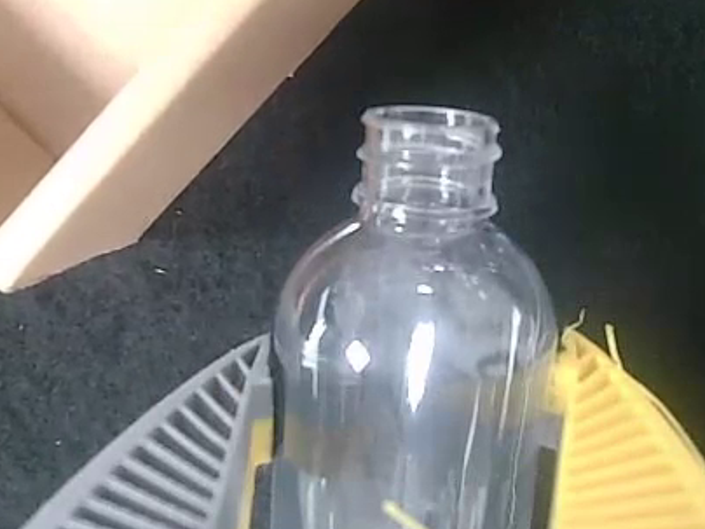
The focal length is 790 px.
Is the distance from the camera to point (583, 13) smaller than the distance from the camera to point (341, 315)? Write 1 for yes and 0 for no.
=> 0
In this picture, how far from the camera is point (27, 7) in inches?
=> About 7.0 in from the camera.
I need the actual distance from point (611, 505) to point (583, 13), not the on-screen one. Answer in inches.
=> Best guess: 4.1 in.
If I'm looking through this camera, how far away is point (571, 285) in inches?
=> About 6.6 in from the camera.
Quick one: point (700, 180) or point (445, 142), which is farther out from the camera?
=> Point (700, 180) is further away.
